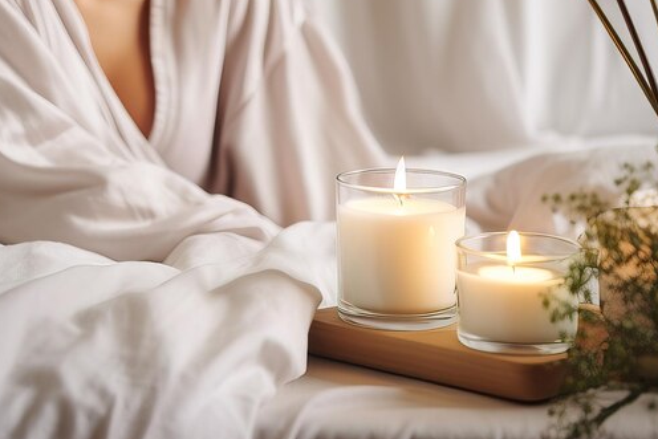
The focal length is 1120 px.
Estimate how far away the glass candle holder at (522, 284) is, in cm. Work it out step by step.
Opposite edges: (456, 297), (574, 297)
Physical span ≈ 8.7 cm
Apparent span = 574 - 456 = 118 px
Distance = focal length * physical span / apparent span = 1120 * 8.7 / 118 = 82.6 cm
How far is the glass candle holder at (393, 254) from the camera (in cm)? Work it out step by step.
Opposite edges: (399, 159), (399, 329)
Physical span ≈ 13.8 cm
Apparent span = 329 - 159 = 170 px
Distance = focal length * physical span / apparent span = 1120 * 13.8 / 170 = 90.9 cm
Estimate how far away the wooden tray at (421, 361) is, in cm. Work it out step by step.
Opposite edges: (310, 326), (564, 381)
Physical span ≈ 19.9 cm
Apparent span = sqrt((564 - 310)^2 + (381 - 326)^2) = 260 px
Distance = focal length * physical span / apparent span = 1120 * 19.9 / 260 = 85.7 cm
